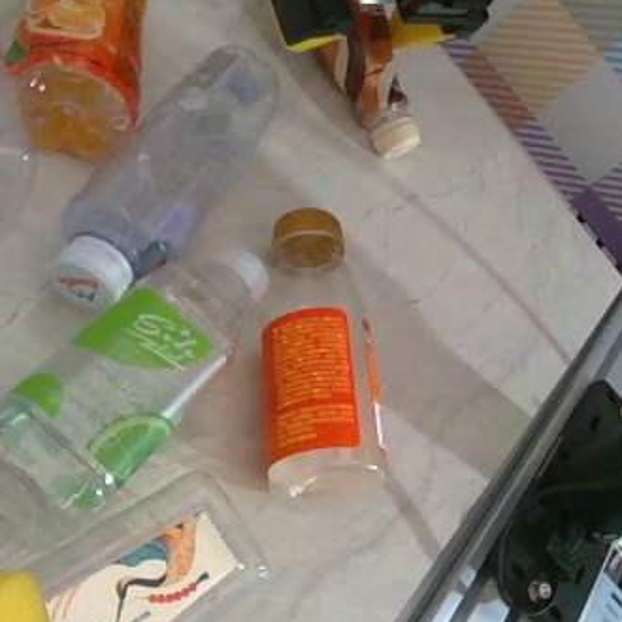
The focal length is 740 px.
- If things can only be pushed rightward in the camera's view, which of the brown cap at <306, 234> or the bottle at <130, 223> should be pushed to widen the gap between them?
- The brown cap.
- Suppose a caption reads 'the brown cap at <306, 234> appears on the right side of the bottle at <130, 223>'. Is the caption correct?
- Yes.
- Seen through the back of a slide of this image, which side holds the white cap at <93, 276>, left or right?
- Right.
